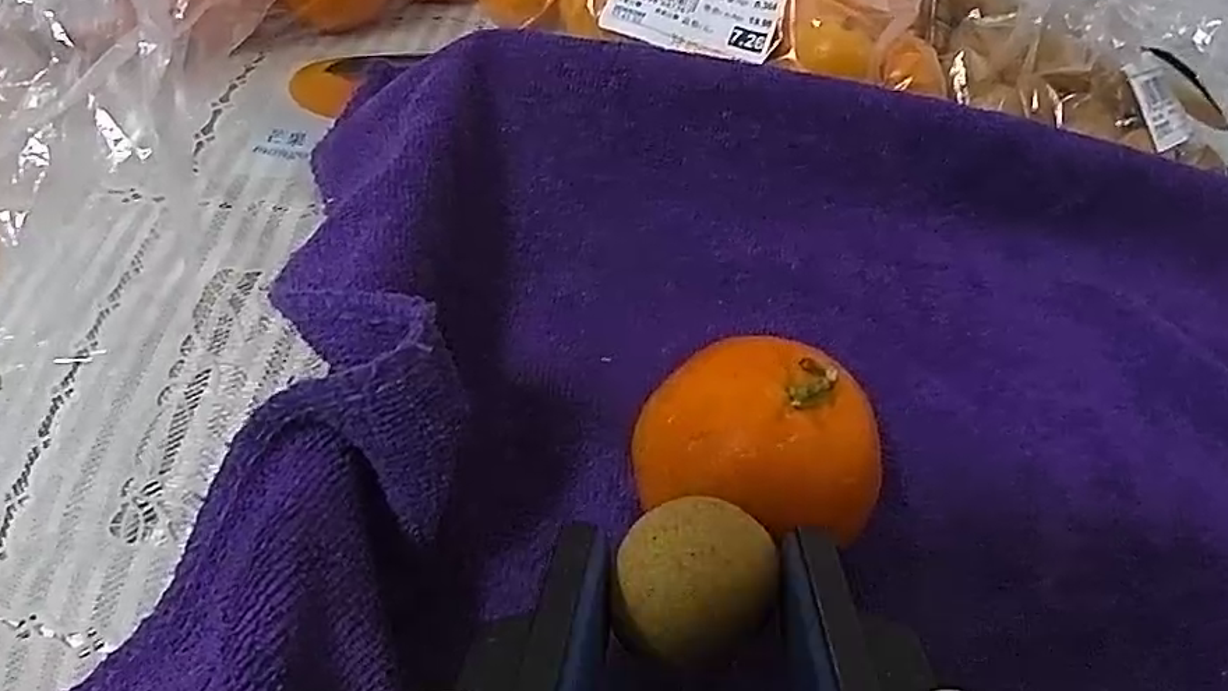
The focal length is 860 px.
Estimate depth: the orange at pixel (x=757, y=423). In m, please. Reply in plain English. From the lens, the orange at pixel (x=757, y=423) is about 0.132 m away.
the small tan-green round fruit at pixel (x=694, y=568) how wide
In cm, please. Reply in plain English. The small tan-green round fruit at pixel (x=694, y=568) measures 2.1 cm across.
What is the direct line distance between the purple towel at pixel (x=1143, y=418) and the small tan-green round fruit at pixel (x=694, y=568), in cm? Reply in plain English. The purple towel at pixel (x=1143, y=418) and the small tan-green round fruit at pixel (x=694, y=568) are 15.0 cm apart.
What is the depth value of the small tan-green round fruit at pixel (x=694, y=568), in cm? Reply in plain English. Seen from the camera, the small tan-green round fruit at pixel (x=694, y=568) lies at a depth of 10.7 cm.
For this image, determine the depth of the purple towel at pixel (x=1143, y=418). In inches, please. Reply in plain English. From where the picture was taken, the purple towel at pixel (x=1143, y=418) is about 7.9 in away.
